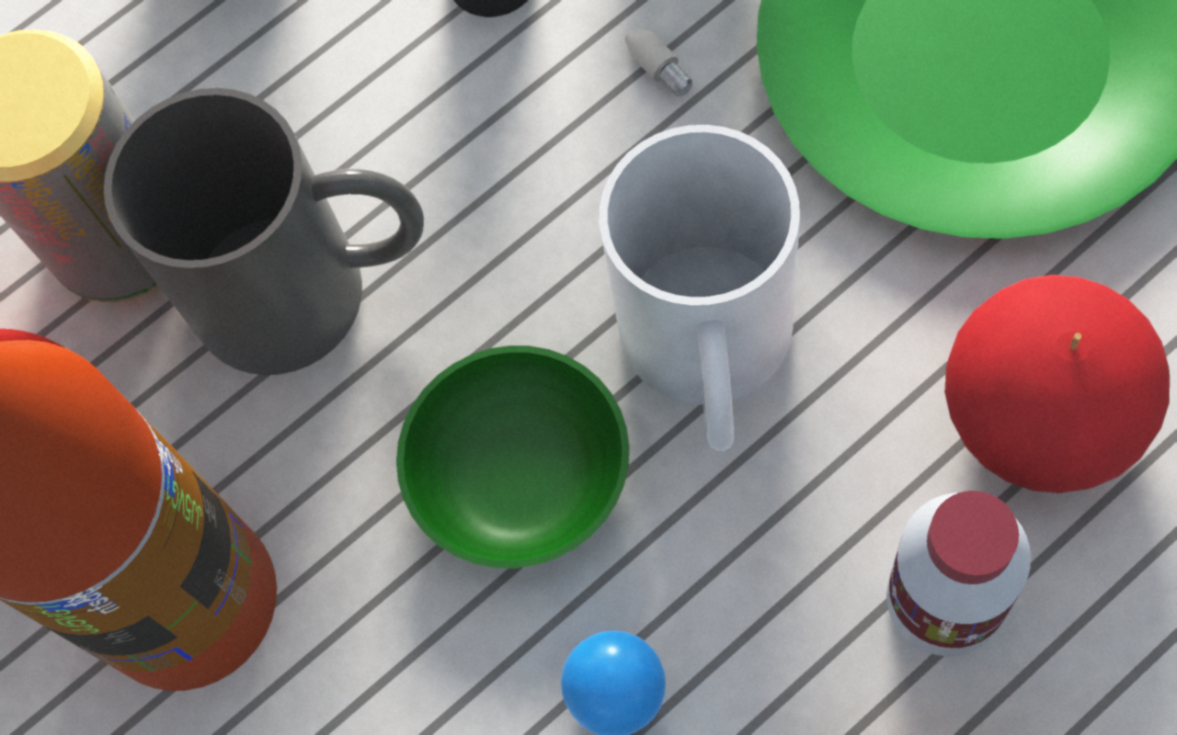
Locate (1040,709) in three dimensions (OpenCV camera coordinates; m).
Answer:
(0.172, 0.131, 0.667)

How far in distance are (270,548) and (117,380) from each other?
10.5 centimetres

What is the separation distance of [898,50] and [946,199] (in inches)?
3.18

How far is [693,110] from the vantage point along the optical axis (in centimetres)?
77.4

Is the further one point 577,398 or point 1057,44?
point 1057,44

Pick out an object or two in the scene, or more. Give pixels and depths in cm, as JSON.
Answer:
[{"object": "plug", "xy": [657, 60], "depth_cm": 76.9}, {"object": "mug", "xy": [702, 244], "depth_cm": 74.3}]

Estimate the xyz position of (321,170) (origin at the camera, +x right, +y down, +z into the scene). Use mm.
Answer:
(-119, -88, 779)

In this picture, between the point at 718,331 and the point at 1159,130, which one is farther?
the point at 1159,130

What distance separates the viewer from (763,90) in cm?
77.4

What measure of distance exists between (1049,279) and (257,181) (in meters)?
0.325

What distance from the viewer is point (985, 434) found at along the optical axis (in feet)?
2.142

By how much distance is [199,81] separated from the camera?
2.629 ft

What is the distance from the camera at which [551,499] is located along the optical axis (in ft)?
2.329

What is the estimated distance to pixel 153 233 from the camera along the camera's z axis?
70.4 centimetres

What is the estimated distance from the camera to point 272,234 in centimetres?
64.6

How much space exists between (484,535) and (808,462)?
135 millimetres

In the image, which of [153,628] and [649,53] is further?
[649,53]

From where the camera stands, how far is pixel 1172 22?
75.4cm
